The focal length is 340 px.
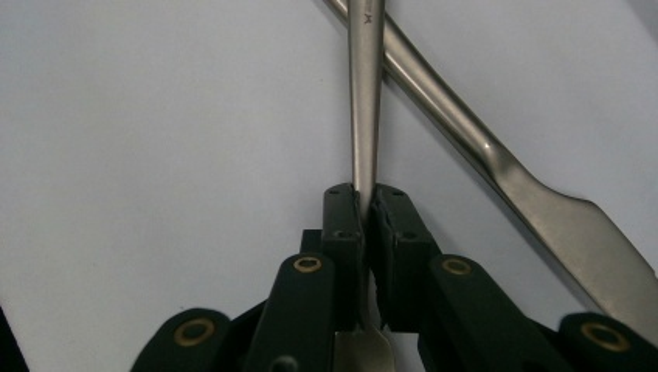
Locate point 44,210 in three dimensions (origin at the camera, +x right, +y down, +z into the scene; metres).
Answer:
(-0.096, 0.008, 0.113)

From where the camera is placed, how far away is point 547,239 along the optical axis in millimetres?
104

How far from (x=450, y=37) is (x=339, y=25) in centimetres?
3.9

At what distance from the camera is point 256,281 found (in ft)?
0.353

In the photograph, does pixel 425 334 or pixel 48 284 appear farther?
pixel 48 284

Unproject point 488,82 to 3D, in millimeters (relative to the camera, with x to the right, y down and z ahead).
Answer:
(54, -35, 113)

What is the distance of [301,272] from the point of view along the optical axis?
0.214 ft

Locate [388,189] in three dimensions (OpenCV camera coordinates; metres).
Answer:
(0.017, 0.001, 0.093)

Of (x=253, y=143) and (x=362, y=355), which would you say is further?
(x=253, y=143)

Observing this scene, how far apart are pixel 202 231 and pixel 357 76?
0.069m

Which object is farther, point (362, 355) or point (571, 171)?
point (571, 171)

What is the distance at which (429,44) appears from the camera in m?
0.116

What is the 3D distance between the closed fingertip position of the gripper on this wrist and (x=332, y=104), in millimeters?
35

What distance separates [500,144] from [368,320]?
0.069 meters

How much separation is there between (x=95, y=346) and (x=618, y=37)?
0.200m

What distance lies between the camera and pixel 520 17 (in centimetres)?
11.6

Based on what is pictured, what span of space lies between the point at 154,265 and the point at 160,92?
0.060 m

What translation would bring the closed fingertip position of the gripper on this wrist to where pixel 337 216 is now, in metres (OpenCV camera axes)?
(-0.007, 0.001, -0.034)

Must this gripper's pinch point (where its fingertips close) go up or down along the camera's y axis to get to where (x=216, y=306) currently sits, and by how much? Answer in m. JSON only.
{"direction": "down", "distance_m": 0.032}

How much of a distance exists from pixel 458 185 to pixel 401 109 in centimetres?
3.1

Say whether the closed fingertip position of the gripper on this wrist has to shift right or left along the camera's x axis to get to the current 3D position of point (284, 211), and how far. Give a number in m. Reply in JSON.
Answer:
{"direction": "left", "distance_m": 0.023}

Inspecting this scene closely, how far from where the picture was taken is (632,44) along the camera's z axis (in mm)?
113

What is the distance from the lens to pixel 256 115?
11.5 centimetres

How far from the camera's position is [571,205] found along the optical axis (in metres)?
0.105

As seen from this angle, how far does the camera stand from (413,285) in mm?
72
